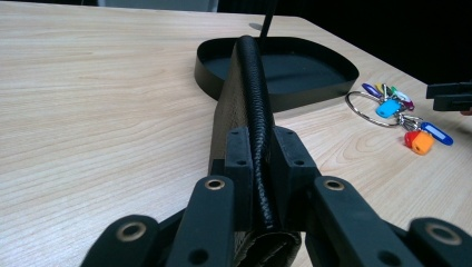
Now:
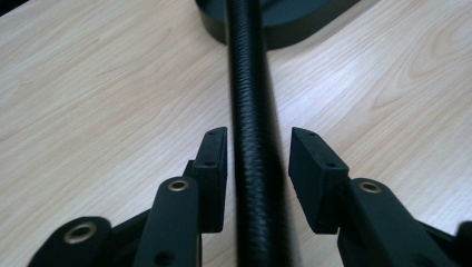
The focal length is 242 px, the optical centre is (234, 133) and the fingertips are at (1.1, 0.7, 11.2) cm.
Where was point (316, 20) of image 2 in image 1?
[285, 102]
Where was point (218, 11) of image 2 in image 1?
[215, 70]
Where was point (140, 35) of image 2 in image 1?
[135, 64]
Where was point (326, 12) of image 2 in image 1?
[292, 99]
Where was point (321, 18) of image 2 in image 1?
[287, 102]
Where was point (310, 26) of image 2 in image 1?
[280, 104]
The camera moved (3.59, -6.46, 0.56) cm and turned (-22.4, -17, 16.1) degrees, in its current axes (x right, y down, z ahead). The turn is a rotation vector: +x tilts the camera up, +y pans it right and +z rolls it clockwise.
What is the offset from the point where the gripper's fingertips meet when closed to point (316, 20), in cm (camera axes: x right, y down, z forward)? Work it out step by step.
Same point in image 1: (285, 102)
Lens distortion: small
Without the rotation = (285, 102) rotated by (22.4, 17, -16.1) degrees = (353, -46)
Parallax in y = -46 - 20 = -66 px
Pixels from centre = -46 - 133 = -179 px
Depth = (focal length × move down - pixels from centre × move ahead) / parallax = (242 × (-6.46) - (-179) × 0.56) / (-66) = (-1563.32 - (-100.24)) / (-66) = -1463.08 / (-66) = 22.2 cm
Right of the camera = (x - centre x) × depth / focal length = (316 - 234) × 22.2 / 242 = 7.5 cm
Down from the camera = (y - centre y) × depth / focal length = (20 - 133) × 22.2 / 242 = -10.4 cm
From the fingertips = (right, down, depth) - fingertips = (7.5, -10.4, 22.2) - (1.1, 0.7, 11.2) = (6.4, -11.1, 11.0) cm
Would closing now pinch that exact spot? no
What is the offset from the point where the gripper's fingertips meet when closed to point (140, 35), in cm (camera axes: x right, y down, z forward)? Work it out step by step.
Same point in image 1: (135, 64)
Lens distortion: small
Without the rotation = (135, 64) rotated by (22.4, 17, -16.1) degrees = (171, -18)
Parallax in y = -18 - 35 = -53 px
Pixels from centre = -18 - 133 = -151 px
Depth = (focal length × move down - pixels from centre × move ahead) / parallax = (242 × (-6.46) - (-151) × 0.56) / (-53) = (-1563.32 - (-84.56)) / (-53) = -1478.76 / (-53) = 27.9 cm
Right of the camera = (x - centre x) × depth / focal length = (140 - 234) × 27.9 / 242 = -10.8 cm
Down from the camera = (y - centre y) × depth / focal length = (35 - 133) × 27.9 / 242 = -11.3 cm
From the fingertips = (right, down, depth) - fingertips = (-10.8, -11.3, 27.9) - (1.1, 0.7, 11.2) = (-11.9, -12.0, 16.7) cm
Would closing now pinch that exact spot? no
